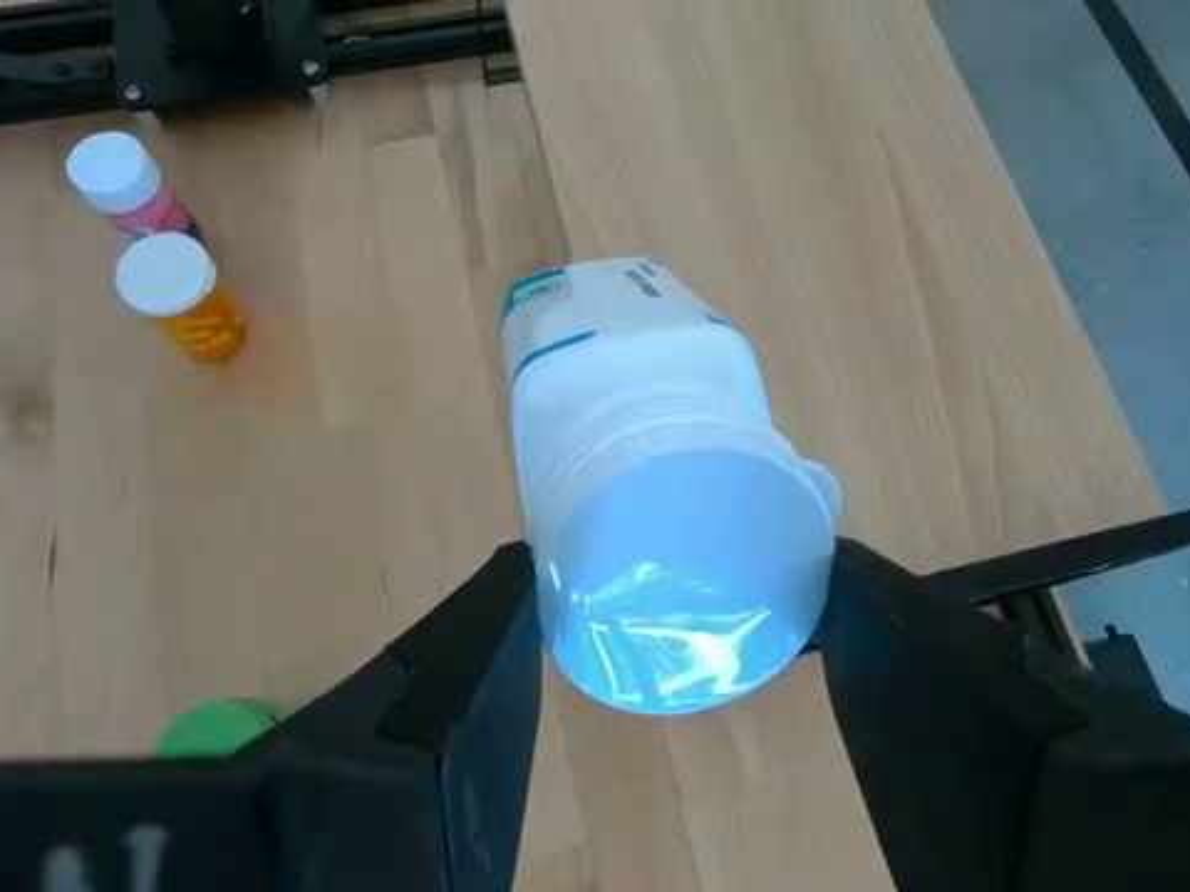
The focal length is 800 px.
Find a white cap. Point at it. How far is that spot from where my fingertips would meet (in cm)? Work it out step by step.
Where the fingertips would meet: at (686, 575), depth ≈ 10.9 cm
White cap: at (112, 172), depth ≈ 40.0 cm
Forward = object depth − fingertip depth = 40.0 − 10.9 = 29.1 cm
Right of the fingertips ≈ -26.2 cm
Down from the fingertips ≈ -15.4 cm
Distance = √(forward² + right² + down²) = √(29.1² + (-26.2)² + (-15.4)²) = 42.1 cm
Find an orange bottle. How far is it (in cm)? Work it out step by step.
Position in the image: (169, 286)
Edge pixels: (130, 245), (244, 340)
Size in the image = √((244 − 130)² + (340 − 245)²) = 148 px
True size ≈ 7.4 cm
Depth = focal length × true size ÷ size in the image = 800 × 7.4 ÷ 148 = 40.0 cm
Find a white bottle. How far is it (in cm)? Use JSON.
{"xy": [680, 511], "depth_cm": 8.5}
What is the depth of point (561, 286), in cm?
13.7
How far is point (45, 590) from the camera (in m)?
0.404
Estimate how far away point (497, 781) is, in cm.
7.5
